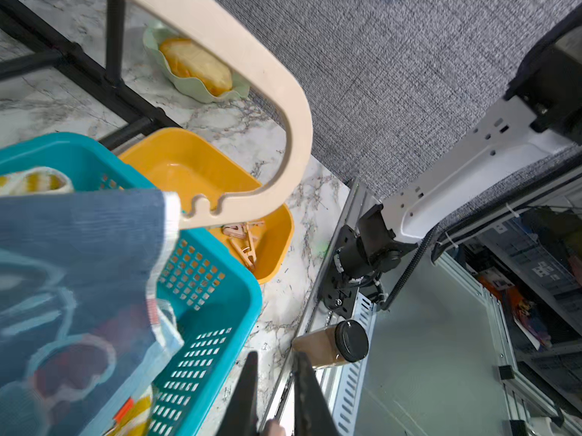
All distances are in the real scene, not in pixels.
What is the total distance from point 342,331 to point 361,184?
1.627 ft

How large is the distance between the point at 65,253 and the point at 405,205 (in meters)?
0.37

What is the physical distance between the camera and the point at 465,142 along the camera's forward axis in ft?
1.00

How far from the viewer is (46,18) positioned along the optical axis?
408mm

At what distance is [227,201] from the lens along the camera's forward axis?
0.424 ft

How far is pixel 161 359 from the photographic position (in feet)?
0.59

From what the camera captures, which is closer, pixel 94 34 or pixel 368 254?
pixel 368 254

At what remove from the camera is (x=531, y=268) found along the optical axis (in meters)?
1.82

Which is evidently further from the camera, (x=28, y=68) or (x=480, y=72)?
(x=480, y=72)

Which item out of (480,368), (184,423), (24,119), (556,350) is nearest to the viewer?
(184,423)

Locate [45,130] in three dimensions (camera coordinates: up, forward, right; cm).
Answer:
(11.1, 31.5, -33.1)

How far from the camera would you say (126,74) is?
0.45 meters

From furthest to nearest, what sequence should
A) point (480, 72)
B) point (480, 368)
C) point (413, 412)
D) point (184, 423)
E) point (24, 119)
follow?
point (480, 368)
point (480, 72)
point (413, 412)
point (24, 119)
point (184, 423)

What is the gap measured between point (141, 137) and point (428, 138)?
2.021ft

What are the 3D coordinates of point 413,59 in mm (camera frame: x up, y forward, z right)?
(313, 557, 254)

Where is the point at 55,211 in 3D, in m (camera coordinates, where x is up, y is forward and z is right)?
(0.002, 0.083, -0.083)

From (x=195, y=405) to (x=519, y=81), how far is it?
1.293ft

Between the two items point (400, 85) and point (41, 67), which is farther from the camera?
point (400, 85)

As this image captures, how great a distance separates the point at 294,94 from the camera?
4.72 inches

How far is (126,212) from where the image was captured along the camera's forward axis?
92 millimetres

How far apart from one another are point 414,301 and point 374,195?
0.924 ft

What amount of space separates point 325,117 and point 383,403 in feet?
1.91

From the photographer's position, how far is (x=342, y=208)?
0.62 metres
